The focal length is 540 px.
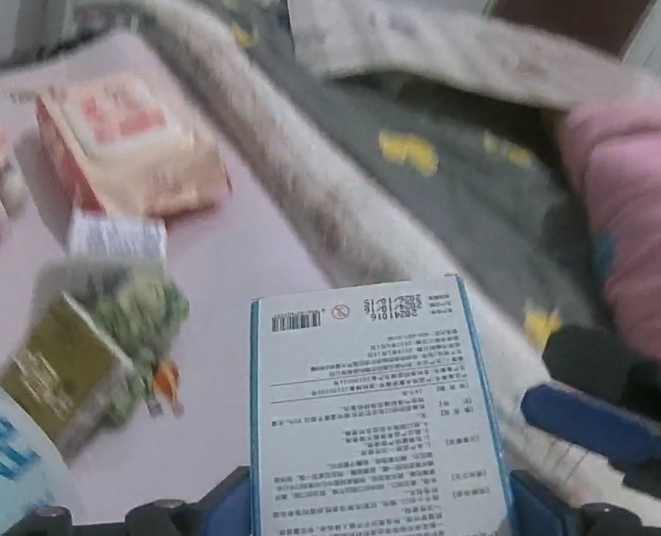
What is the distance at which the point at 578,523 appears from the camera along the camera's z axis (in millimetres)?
87

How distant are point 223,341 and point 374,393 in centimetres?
21.9

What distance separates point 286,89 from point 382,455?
439 mm

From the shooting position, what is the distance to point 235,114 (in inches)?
19.14

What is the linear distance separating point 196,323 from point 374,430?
23.6 centimetres

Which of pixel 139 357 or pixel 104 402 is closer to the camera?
pixel 104 402

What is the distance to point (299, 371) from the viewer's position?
140 mm

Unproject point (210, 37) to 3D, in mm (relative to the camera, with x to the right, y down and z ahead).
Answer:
(-133, -253, 542)

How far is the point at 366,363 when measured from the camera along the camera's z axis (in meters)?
0.14

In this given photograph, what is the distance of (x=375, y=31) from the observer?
2.184 ft

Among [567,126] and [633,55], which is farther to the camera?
[633,55]

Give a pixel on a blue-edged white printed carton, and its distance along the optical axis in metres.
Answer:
(377,439), 0.125 metres

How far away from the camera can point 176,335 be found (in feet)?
1.07

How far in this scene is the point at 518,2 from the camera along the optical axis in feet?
8.26

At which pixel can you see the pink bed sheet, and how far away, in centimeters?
(247, 237), 40.6 centimeters

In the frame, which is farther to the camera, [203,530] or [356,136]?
[356,136]

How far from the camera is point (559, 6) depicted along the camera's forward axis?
2.35m

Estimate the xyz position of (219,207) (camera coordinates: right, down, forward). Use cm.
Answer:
(-8.8, -4.9, 42.2)

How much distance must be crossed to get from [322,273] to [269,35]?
14.85 inches
